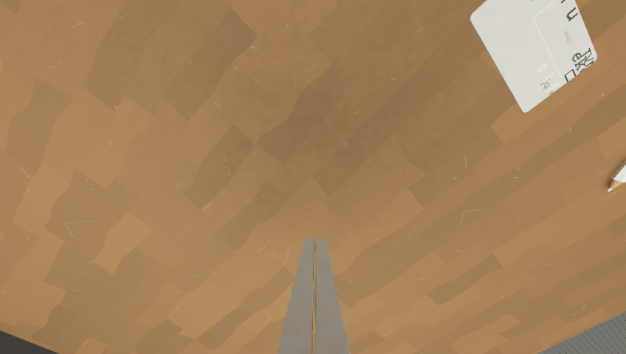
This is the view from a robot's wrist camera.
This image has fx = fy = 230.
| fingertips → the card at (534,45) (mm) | 201 |
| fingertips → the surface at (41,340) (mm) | 391 |
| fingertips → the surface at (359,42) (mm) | 137 |
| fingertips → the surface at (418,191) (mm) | 130 |
